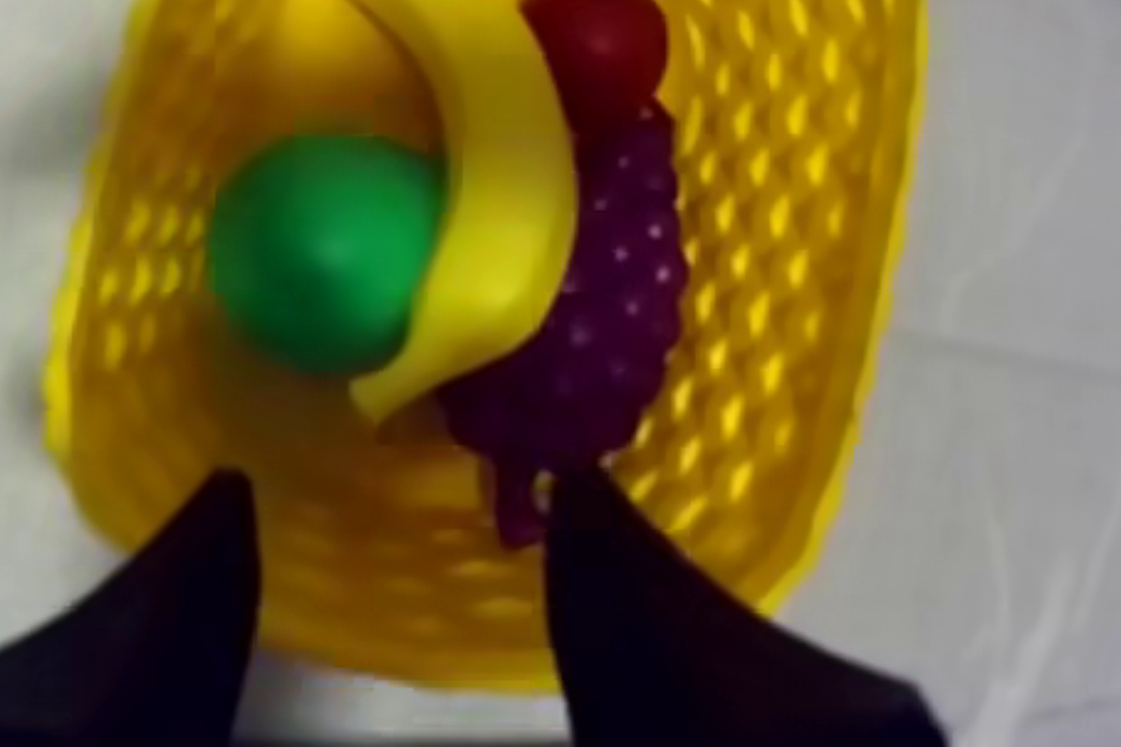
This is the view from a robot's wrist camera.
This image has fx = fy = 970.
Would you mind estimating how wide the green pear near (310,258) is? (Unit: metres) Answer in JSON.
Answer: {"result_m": 0.056}
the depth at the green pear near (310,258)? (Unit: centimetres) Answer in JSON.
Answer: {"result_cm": 22.2}
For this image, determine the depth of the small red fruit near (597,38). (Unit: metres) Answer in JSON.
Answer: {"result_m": 0.252}
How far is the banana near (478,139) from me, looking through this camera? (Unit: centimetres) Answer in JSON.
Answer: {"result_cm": 22.6}
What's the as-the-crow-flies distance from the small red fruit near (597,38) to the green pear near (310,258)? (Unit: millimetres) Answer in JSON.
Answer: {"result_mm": 99}
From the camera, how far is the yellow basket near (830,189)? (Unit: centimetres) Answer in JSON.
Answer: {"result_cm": 23.6}
